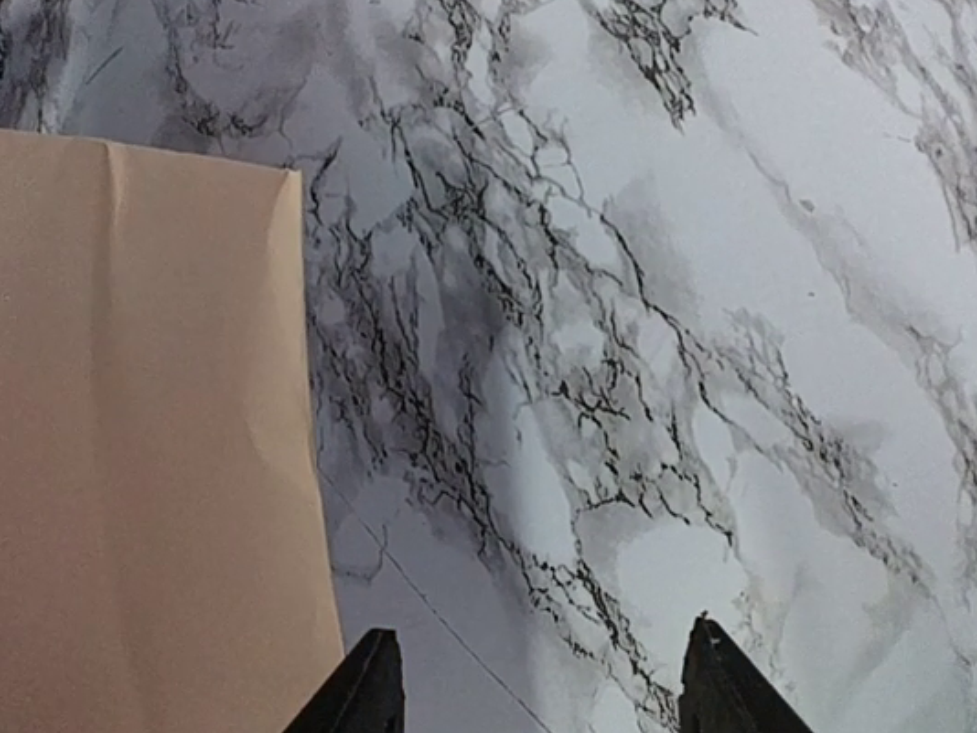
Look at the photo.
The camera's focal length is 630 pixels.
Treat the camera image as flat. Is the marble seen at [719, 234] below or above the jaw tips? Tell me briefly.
In the camera image, the marble seen at [719, 234] is above the jaw tips.

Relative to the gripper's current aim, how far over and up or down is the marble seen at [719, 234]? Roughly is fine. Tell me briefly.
Move the gripper 65 mm to the right and 27 mm up.

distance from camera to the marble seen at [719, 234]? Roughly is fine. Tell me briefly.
I'd say 216 mm.

